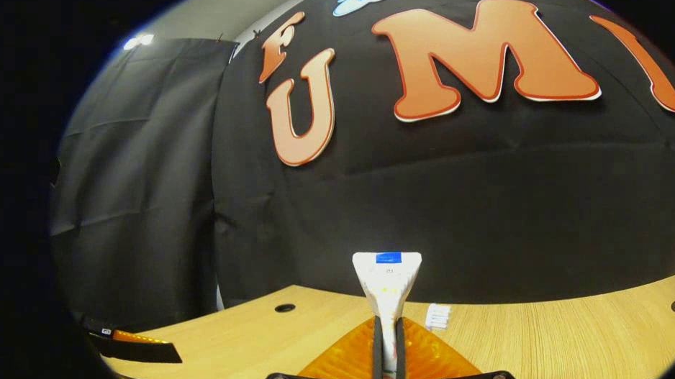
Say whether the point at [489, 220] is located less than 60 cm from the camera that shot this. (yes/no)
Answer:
yes
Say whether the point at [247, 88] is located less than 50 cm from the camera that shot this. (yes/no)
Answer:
no
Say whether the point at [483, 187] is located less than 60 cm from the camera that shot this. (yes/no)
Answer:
yes
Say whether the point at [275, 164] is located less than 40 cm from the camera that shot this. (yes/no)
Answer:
no
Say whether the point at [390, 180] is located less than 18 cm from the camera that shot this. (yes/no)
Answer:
no
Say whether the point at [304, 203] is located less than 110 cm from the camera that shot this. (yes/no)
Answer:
yes
